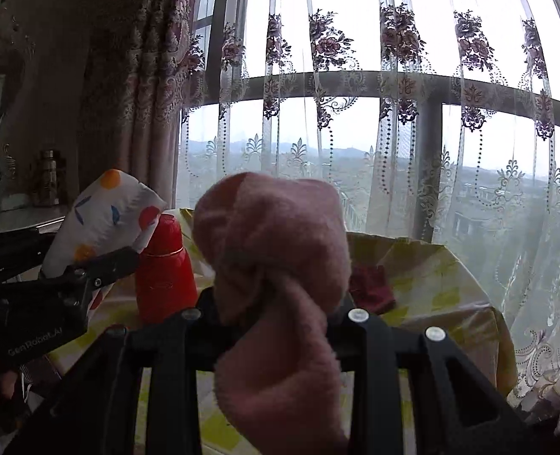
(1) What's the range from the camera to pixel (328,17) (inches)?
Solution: 20.4 inches
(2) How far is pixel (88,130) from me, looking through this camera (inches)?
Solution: 29.3 inches
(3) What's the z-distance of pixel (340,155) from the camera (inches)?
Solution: 26.3 inches
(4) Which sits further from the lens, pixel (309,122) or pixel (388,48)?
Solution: pixel (309,122)
